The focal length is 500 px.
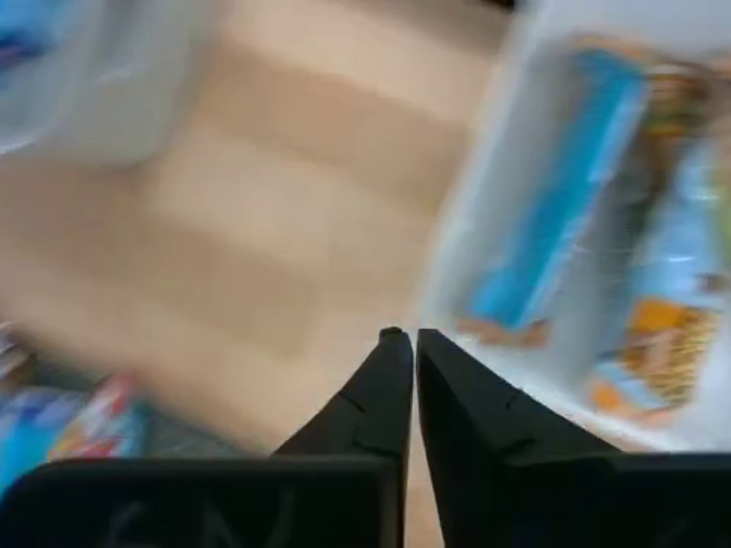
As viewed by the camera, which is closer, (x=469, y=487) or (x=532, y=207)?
(x=469, y=487)

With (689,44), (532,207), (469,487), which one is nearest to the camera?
(469,487)

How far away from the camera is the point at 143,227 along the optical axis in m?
0.241

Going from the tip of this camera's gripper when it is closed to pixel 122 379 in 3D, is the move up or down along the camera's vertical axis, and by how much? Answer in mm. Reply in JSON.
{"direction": "down", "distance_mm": 35}

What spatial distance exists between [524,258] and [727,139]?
7.6 cm

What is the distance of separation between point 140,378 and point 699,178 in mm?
253

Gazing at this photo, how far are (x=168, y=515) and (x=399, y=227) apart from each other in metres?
0.197

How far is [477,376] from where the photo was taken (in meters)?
0.080

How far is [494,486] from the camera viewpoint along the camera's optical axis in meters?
0.062

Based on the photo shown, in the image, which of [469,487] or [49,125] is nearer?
[469,487]

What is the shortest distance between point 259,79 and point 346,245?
0.087 meters

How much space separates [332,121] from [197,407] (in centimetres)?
15.2

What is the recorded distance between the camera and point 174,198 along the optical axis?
0.780 ft

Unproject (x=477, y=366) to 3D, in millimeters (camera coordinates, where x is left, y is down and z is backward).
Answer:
(-19, 16, -85)

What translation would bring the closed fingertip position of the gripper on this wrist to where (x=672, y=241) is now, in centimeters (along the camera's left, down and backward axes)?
(-9.2, -2.9, -5.6)

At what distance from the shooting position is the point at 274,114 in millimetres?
229

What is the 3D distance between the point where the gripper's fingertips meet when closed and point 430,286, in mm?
117

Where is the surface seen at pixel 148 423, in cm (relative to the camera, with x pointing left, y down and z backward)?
(10.6, 7.3, -24.3)

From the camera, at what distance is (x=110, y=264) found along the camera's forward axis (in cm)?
24.4

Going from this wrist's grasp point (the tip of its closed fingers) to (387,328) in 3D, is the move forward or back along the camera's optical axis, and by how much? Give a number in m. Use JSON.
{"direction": "forward", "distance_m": 0.119}

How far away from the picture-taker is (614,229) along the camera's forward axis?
194 mm

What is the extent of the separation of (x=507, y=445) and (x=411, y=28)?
0.204 m

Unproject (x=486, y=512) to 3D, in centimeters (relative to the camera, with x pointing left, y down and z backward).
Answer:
(-1.6, 3.1, -6.4)

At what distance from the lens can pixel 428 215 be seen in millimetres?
223

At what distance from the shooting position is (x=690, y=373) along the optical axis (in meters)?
0.171

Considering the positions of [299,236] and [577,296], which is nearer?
[577,296]

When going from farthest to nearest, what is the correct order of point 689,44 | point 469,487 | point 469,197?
point 469,197, point 689,44, point 469,487
